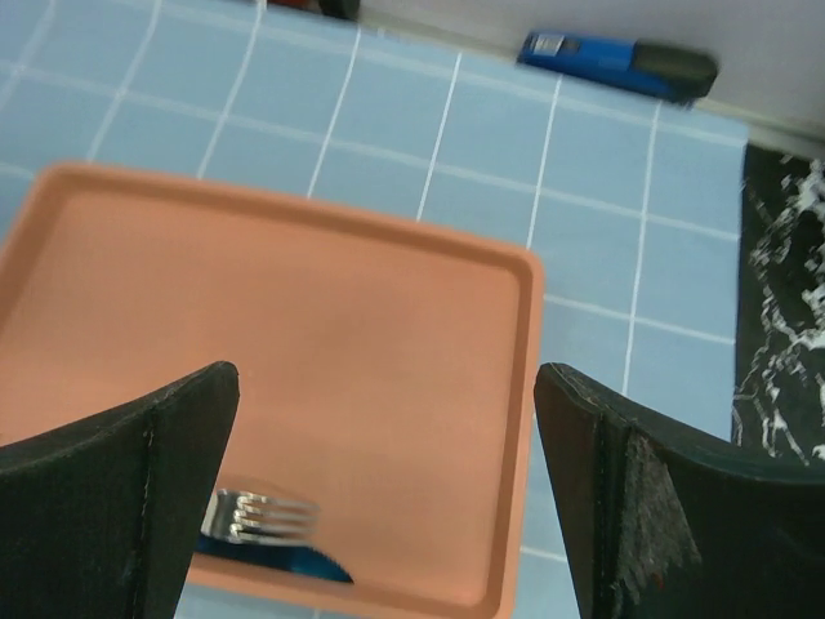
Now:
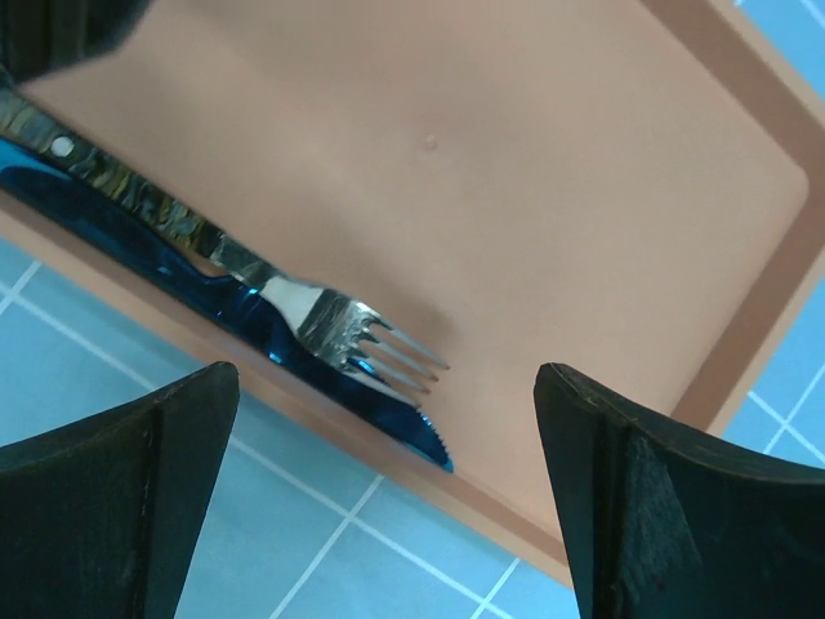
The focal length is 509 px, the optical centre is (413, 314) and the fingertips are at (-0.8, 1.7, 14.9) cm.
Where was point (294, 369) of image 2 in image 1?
[217, 555]
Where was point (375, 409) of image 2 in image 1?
[288, 562]
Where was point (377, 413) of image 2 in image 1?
[289, 564]
